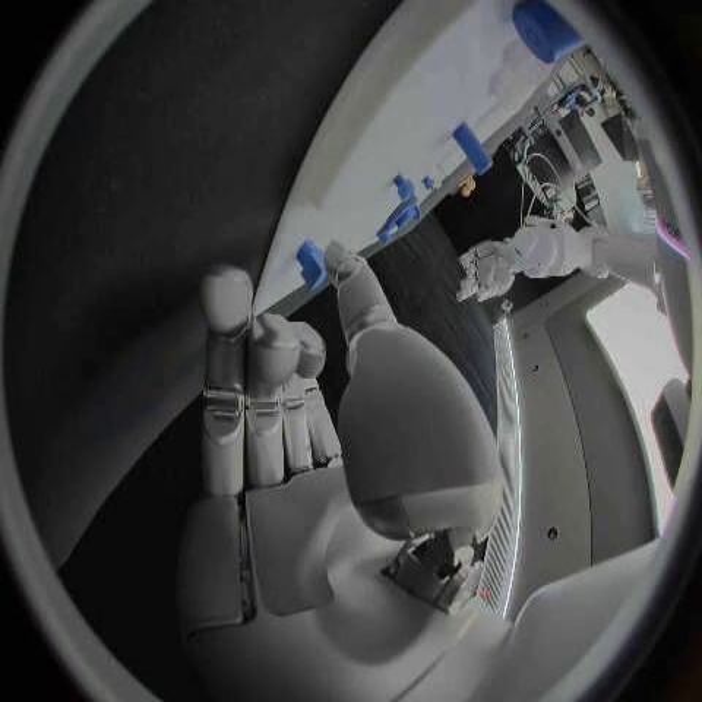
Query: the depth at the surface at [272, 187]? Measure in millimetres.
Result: 85
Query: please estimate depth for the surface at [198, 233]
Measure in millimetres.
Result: 69
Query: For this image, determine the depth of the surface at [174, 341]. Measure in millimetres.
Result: 106
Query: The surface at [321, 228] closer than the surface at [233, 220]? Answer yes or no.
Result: no
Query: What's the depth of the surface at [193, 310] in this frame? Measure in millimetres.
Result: 105
